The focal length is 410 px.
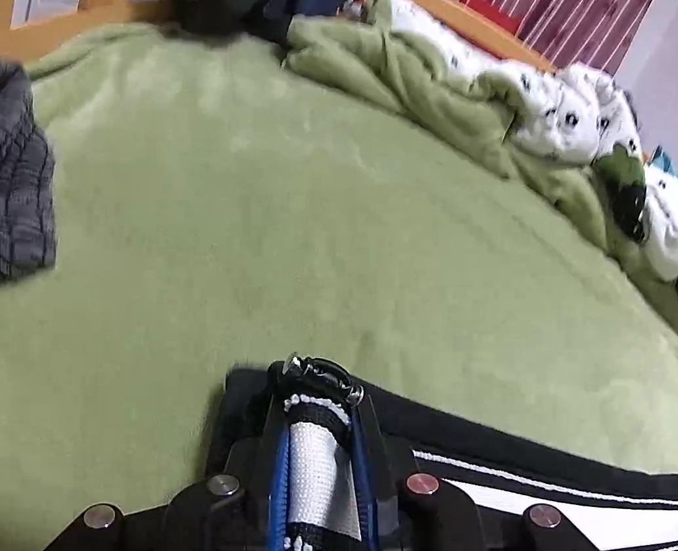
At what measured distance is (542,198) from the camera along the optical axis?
69.4 cm

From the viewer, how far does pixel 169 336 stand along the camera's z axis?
178 millimetres

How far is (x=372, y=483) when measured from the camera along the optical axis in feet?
0.25

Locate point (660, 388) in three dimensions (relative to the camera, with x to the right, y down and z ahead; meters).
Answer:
(0.444, 0.144, 0.410)

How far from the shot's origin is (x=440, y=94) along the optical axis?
24.21 inches

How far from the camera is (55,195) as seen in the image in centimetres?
20.7

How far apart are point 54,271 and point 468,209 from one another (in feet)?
1.43

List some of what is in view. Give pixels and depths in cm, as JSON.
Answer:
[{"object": "green bed", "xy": [260, 215], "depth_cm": 27.9}]

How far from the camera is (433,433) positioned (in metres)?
0.17

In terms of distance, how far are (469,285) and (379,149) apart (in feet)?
0.77

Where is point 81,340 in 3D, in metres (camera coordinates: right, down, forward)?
(-0.114, 0.028, 0.153)

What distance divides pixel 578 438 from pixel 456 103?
1.801 ft

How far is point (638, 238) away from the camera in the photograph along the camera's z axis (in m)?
0.68

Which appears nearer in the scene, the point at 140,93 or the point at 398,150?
the point at 140,93

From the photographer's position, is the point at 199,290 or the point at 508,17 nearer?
the point at 199,290

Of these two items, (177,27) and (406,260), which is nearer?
(406,260)

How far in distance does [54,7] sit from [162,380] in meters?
0.48

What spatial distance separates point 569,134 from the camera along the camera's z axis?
2.044 ft
